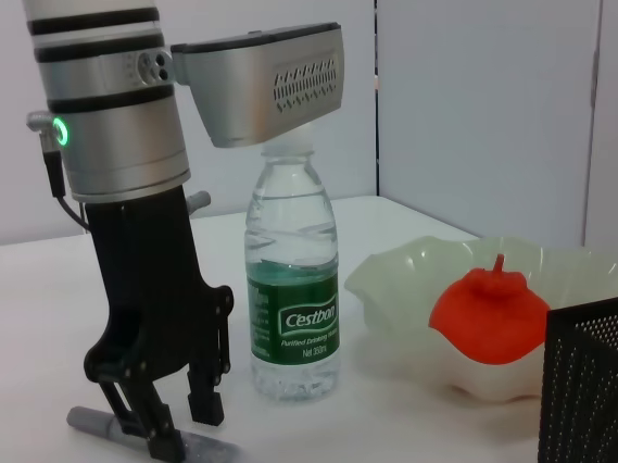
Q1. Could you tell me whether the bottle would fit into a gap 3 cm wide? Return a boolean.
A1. false

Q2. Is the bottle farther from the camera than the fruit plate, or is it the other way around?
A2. fruit plate

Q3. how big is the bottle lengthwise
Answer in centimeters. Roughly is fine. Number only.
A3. 16

